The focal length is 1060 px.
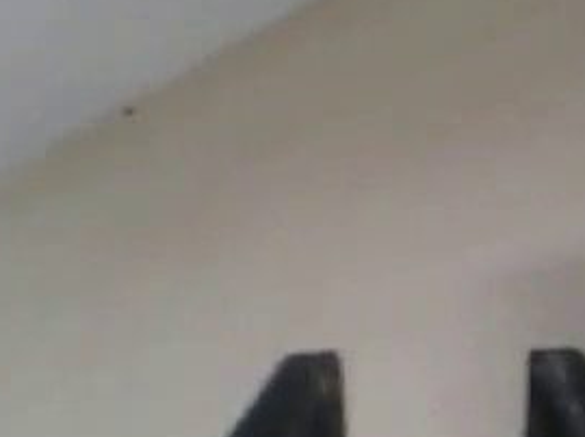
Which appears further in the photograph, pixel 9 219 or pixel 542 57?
pixel 9 219

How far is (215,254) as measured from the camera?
49.2 centimetres

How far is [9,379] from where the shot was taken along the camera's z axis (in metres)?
0.52

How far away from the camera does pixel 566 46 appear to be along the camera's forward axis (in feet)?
1.43

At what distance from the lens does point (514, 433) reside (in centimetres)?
34.5

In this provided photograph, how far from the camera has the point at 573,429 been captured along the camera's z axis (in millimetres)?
95

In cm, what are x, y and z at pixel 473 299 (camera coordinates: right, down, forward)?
(6.6, 3.0, 38.8)

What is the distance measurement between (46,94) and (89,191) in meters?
0.06

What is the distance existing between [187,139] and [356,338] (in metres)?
0.19

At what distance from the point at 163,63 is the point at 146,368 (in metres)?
0.19

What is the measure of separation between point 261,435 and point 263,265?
1.215 feet

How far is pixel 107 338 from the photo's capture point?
50.0cm

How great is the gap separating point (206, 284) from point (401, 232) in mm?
99

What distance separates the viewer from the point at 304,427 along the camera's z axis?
0.10m

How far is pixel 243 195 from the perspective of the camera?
50.6 centimetres

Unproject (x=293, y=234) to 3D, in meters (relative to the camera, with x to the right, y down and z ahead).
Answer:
(0.001, 0.007, 0.469)

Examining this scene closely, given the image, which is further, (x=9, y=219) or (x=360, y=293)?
(x=9, y=219)

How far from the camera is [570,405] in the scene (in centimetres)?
9.9

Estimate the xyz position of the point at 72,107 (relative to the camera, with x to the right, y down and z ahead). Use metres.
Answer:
(-0.120, -0.062, 0.603)

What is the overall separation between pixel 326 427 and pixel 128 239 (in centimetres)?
44.6
